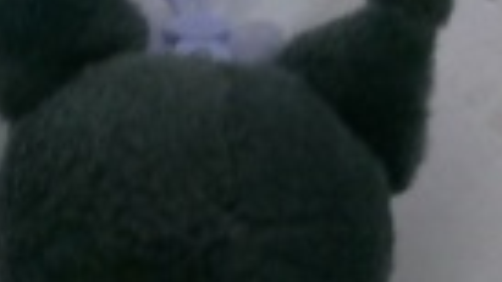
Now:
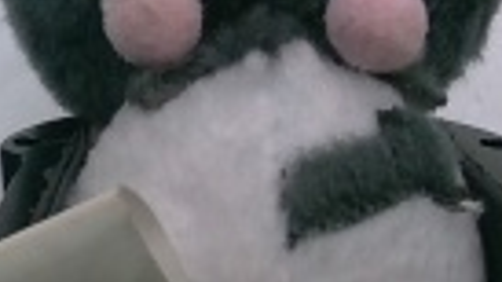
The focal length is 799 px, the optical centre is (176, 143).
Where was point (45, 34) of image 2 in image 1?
on the gripper
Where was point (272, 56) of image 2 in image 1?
moved
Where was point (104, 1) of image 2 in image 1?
moved
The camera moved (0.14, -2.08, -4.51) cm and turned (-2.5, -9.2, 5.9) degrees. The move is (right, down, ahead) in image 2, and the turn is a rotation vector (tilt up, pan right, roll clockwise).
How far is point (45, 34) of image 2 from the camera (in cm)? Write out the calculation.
In image 1: it moves with the camera, so can't triangulate
Estimated depth ≈ 7.6 cm
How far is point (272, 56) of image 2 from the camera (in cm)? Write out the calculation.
In image 1: it moved, so can't triangulate
Estimated depth ≈ 7.3 cm
